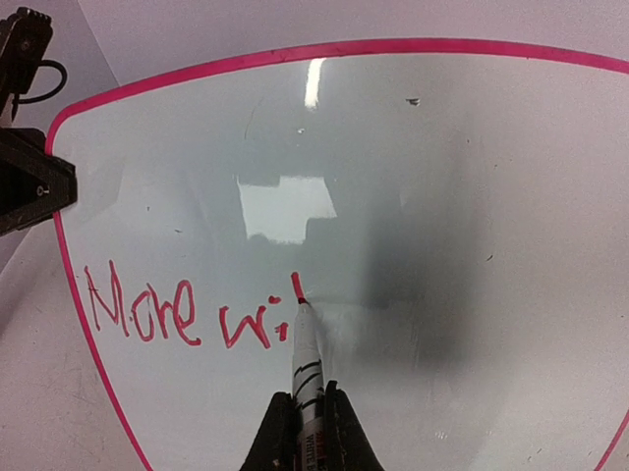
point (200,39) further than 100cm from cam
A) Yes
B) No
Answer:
B) No
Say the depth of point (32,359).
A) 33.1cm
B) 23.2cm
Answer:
A) 33.1cm
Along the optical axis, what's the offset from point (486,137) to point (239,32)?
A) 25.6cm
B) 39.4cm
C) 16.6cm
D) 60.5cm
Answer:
B) 39.4cm
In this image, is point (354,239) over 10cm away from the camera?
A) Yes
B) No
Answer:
A) Yes
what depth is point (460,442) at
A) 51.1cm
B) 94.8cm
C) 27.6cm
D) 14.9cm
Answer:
D) 14.9cm
